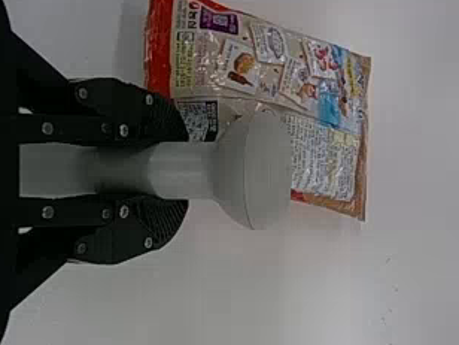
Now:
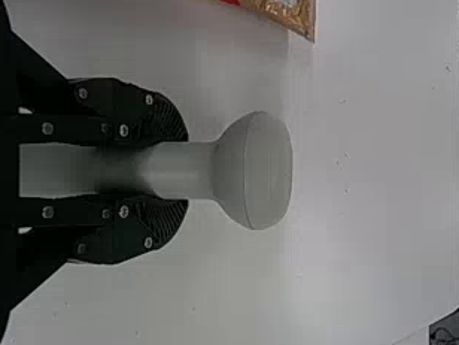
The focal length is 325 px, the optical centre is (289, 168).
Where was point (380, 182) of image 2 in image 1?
[423, 333]
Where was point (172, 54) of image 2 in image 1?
[248, 242]
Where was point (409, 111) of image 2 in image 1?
[448, 259]
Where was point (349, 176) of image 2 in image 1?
[394, 331]
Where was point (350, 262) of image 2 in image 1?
out of view
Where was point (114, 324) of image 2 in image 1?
out of view
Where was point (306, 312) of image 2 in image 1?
out of view
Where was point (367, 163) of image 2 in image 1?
[410, 315]
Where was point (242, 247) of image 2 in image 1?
out of view
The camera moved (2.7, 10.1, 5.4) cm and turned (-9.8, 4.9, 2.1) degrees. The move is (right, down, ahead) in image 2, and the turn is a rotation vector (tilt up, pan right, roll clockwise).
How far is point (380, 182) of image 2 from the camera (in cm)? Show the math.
In image 1: (423, 333)
Lens distortion: small
Without the rotation = (423, 333) rotated by (9.8, -4.9, -2.1) degrees = (388, 260)
Parallax in y = 260 - 182 = 78 px
Pixels from centre = 260 - 168 = 92 px
Depth = (focal length × move down - pixels from centre × move ahead) / parallax = (325 × 10.1 - 92 × 5.4) / 78 = (3282.5 - 496.8) / 78 = 2785.7 / 78 = 35.7 cm
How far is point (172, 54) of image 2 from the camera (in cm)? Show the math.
In image 1: (248, 242)
Lens distortion: small
Without the rotation = (248, 242) rotated by (9.8, -4.9, -2.1) degrees = (222, 188)
Parallax in y = 188 - 54 = 134 px
Pixels from centre = 188 - 168 = 20 px
Depth = (focal length × move down - pixels from centre × move ahead) / parallax = (325 × 10.1 - 20 × 5.4) / 134 = (3282.5 - 108) / 134 = 3174.5 / 134 = 23.7 cm
